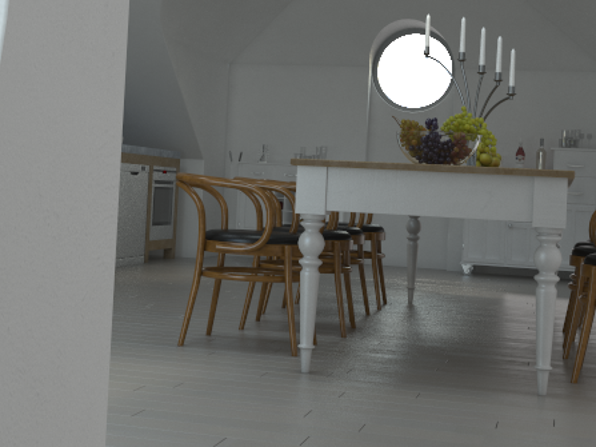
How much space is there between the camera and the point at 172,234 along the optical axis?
10.6 m

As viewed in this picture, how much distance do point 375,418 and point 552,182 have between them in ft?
3.72

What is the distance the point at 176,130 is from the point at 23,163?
8.75 meters

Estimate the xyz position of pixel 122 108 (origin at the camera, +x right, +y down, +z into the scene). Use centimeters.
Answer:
(-34, -22, 225)

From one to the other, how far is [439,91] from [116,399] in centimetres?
4277

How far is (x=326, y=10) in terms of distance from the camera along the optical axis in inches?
424

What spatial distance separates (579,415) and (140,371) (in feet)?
4.97

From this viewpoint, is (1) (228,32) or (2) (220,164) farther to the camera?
(2) (220,164)

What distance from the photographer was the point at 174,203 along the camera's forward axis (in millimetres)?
10549

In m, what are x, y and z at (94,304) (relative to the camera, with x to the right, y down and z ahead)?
(-0.38, 0.15, 2.17)

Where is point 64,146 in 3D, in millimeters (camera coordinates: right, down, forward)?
(-399, -132, 1997)

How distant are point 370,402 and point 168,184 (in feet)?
21.5

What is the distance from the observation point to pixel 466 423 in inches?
145

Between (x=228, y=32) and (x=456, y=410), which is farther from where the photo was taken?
(x=228, y=32)

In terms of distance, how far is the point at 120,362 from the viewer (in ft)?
14.6

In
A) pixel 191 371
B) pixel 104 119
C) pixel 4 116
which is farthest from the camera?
pixel 191 371

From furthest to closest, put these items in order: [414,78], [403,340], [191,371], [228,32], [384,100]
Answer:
[414,78] → [384,100] → [228,32] → [403,340] → [191,371]

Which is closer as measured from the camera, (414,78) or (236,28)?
(236,28)

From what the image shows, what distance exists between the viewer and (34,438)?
1954mm

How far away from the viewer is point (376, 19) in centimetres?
1076

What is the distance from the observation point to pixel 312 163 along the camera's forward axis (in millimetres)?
4385

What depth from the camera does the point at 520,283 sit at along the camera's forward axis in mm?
9924

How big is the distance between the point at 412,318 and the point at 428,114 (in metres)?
4.86
